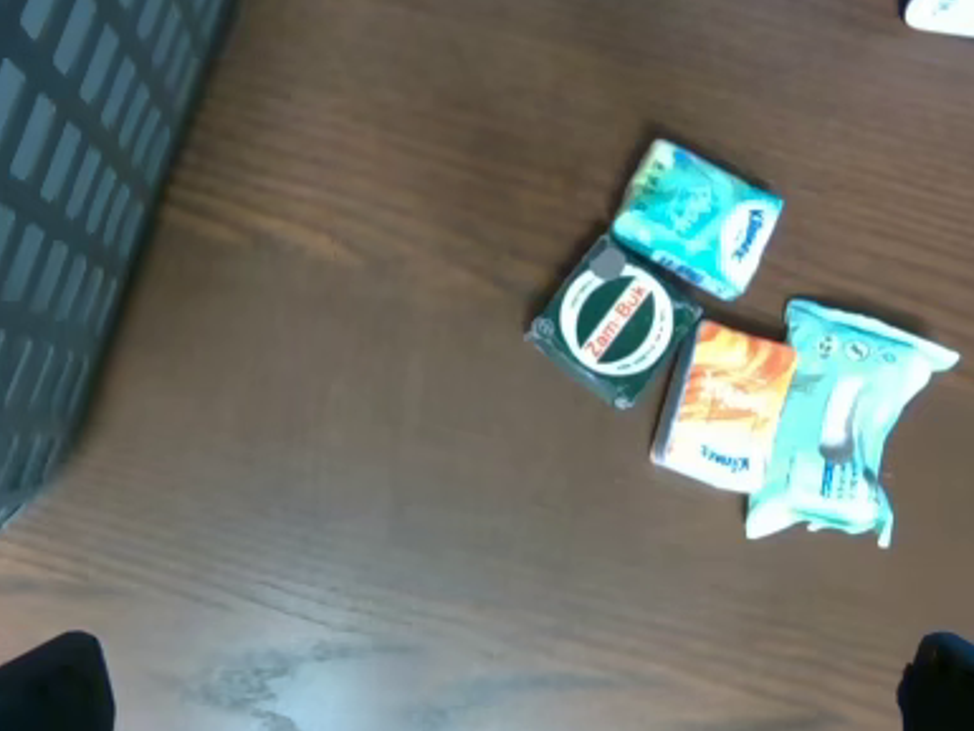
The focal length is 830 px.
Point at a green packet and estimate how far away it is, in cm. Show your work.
Location: (613, 325)
Edges: (573, 376), (655, 273)
Apparent size = √((655 − 573)² + (376 − 273)²) = 132 px
Actual size ≈ 6.5 cm
Depth = focal length × actual size ÷ apparent size = 830 × 6.5 ÷ 132 = 40.9 cm
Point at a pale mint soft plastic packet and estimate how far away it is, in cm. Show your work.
Location: (866, 365)
Edges: (834, 528), (875, 319)
Apparent size = √((875 − 834)² + (528 − 319)²) = 213 px
Actual size ≈ 10.7 cm
Depth = focal length × actual size ÷ apparent size = 830 × 10.7 ÷ 213 = 41.7 cm
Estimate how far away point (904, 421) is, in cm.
43.7
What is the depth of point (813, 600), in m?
0.42
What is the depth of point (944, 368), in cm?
41.4
